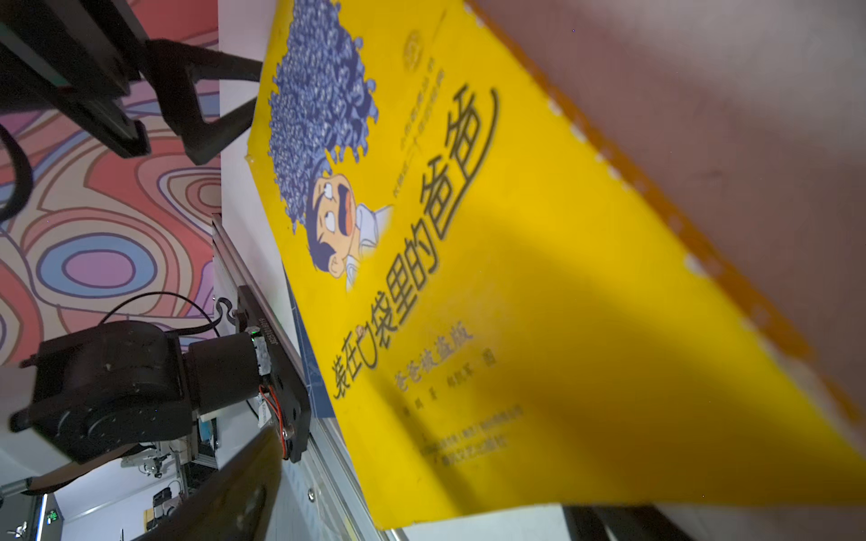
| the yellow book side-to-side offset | 31 millimetres to the right. |
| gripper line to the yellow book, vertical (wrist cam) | 59 millimetres up. |
